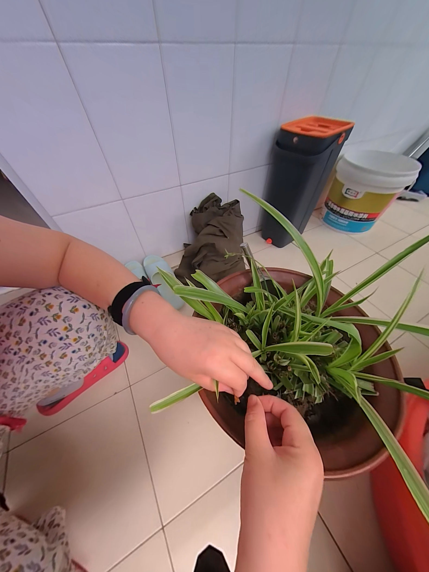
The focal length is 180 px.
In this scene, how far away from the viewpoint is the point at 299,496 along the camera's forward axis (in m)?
0.139

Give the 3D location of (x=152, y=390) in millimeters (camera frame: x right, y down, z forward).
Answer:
(-182, 306, 532)

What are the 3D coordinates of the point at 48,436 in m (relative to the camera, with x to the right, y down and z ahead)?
(-0.434, 0.392, 0.473)

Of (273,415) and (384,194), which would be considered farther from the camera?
(384,194)

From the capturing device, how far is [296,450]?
0.159m

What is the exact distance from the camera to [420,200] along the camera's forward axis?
120.7 cm

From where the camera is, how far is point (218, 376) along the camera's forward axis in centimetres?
19.3

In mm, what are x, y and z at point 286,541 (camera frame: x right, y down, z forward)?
(49, 176, 125)

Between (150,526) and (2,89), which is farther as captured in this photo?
(150,526)

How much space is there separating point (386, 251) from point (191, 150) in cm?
120.4

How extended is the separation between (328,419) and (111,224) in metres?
0.749

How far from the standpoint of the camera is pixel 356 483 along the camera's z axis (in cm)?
41.7

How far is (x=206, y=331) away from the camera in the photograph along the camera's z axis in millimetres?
217

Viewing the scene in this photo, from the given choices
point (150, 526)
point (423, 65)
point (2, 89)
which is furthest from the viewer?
point (423, 65)

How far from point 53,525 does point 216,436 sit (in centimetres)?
33.4

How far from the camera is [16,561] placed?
0.173m

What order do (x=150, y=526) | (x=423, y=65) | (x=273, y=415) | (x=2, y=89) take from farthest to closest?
(x=423, y=65), (x=150, y=526), (x=2, y=89), (x=273, y=415)

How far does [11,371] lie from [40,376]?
3.3 centimetres

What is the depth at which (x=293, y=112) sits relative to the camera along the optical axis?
2.689ft

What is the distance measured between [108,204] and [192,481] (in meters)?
0.774

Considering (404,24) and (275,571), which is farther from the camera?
(404,24)

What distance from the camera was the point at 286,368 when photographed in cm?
28.5

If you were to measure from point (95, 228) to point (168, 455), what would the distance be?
2.244 feet
